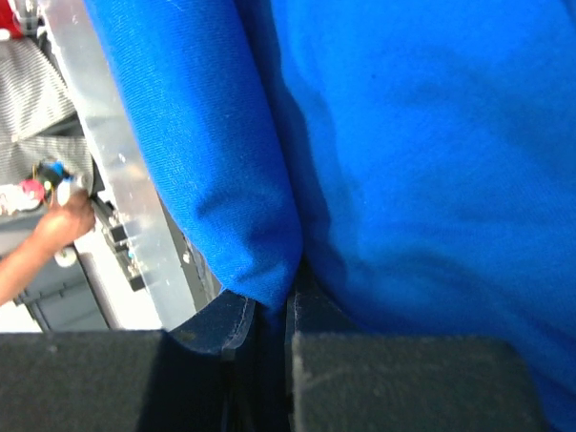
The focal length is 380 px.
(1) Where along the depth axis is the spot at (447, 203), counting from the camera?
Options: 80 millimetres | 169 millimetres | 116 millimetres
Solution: 80 millimetres
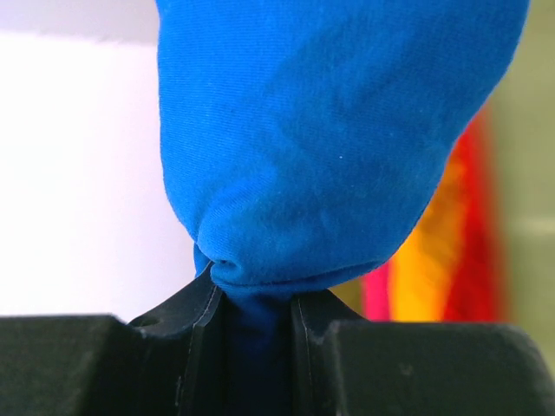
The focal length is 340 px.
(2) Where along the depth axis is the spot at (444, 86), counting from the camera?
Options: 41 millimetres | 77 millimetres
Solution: 77 millimetres
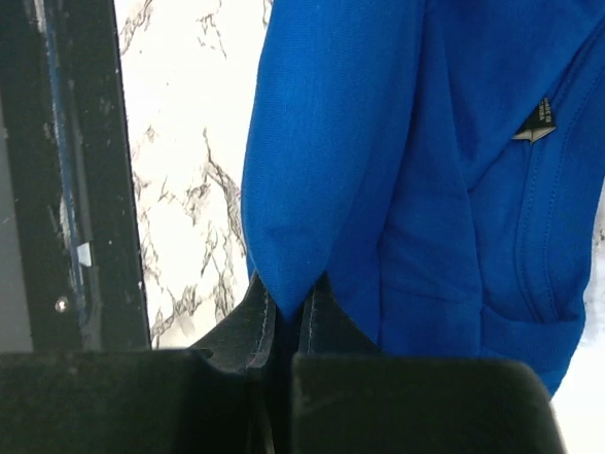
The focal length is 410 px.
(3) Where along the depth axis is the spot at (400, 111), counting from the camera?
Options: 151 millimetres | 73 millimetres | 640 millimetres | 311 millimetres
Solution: 151 millimetres
